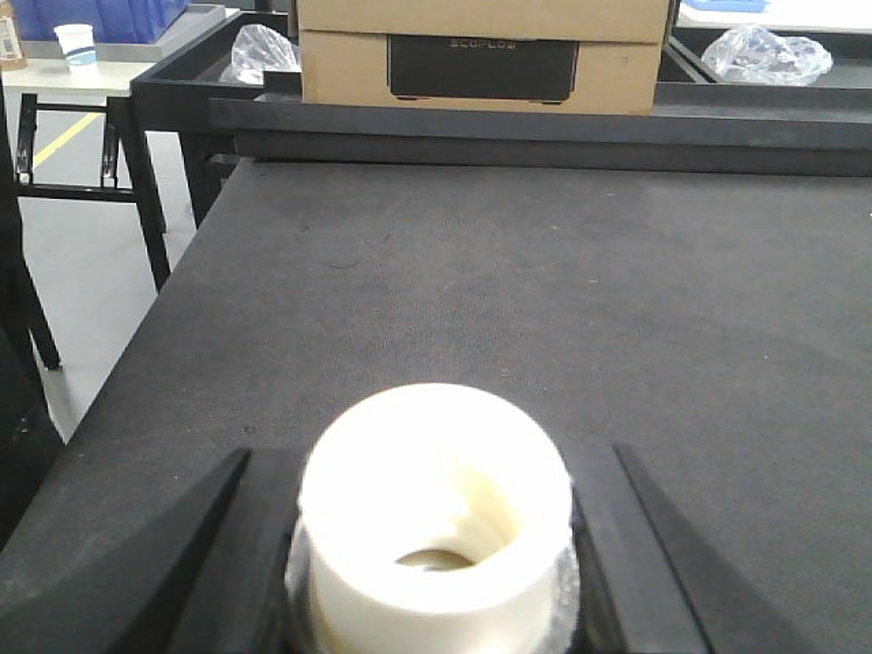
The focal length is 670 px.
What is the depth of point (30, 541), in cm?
42.8
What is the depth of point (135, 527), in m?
0.435
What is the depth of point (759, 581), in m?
0.411
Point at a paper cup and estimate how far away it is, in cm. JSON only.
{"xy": [76, 37], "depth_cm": 134.3}
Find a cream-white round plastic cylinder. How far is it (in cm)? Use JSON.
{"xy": [428, 466], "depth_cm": 10.6}
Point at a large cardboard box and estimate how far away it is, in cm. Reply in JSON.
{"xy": [497, 55], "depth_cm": 86.5}
